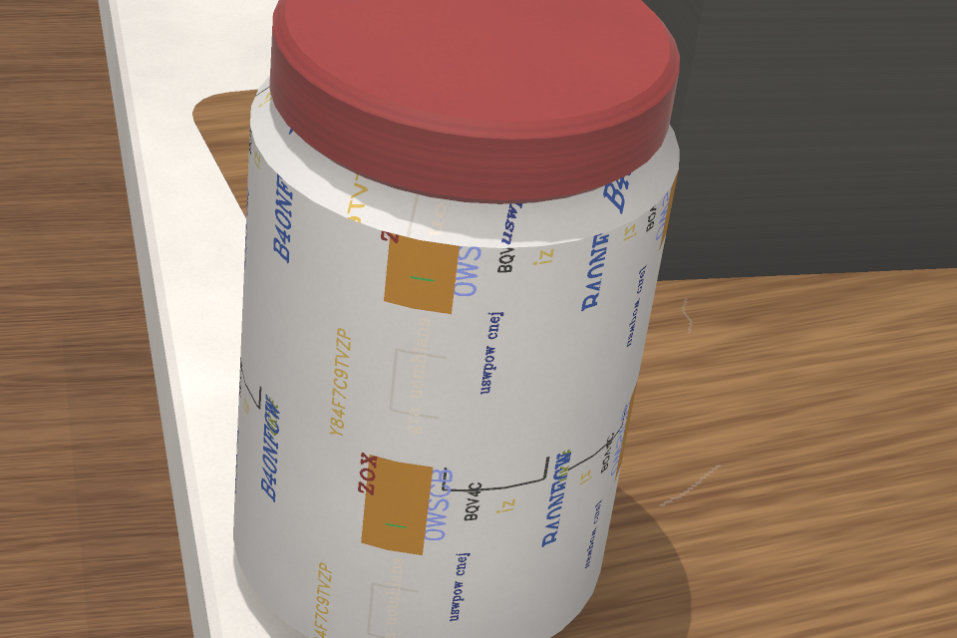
<question>Now determine: pixel <782, 126> or the jar located at <447, 307>, which is farther from the camera? Answer in a sentence.</question>
<answer>My answer is pixel <782, 126>.</answer>
<question>Give me the depth of pixel <417, 352>. Tell me briefly.</question>
<answer>Roughly 31.0 centimeters.</answer>
<question>What's the depth of pixel <772, 229> in this frame? Tell me briefly.</question>
<answer>Close to 47.5 centimeters.</answer>
<question>What distance is there between the jar located at <447, 307> and pixel <782, 126>? Tell me briefly.</question>
<answer>Estimated: 17.7 centimeters.</answer>
<question>Depth-wise, pixel <664, 214> or pixel <788, 324>: which comes first? Answer in a sentence.</question>
<answer>Pixel <664, 214> is closest.</answer>
<question>Camera-to-pixel <887, 17> range? Tell me briefly.</question>
<answer>Maybe 44.5 centimeters.</answer>
<question>Quick one: depth of pixel <613, 598>? Tell me briefly.</question>
<answer>Somewhere near 38.1 centimeters.</answer>
<question>Tell me the distance between pixel <664, 214> and pixel <417, 352>. Tell me briefly.</question>
<answer>Around 4.9 centimeters.</answer>
